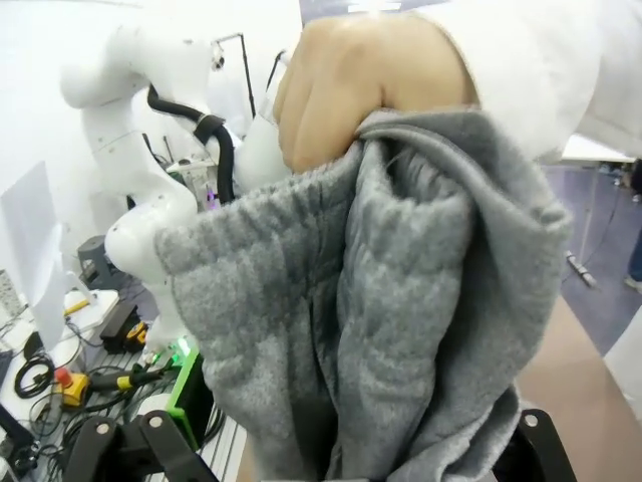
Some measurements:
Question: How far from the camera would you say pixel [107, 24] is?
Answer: 2.676m.

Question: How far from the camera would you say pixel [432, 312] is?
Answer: 0.073m.

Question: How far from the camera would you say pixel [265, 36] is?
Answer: 3.201m.

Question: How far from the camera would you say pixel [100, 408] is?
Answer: 0.663m.

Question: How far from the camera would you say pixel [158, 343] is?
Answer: 0.776m.

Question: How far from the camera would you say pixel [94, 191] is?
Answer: 2.964m.

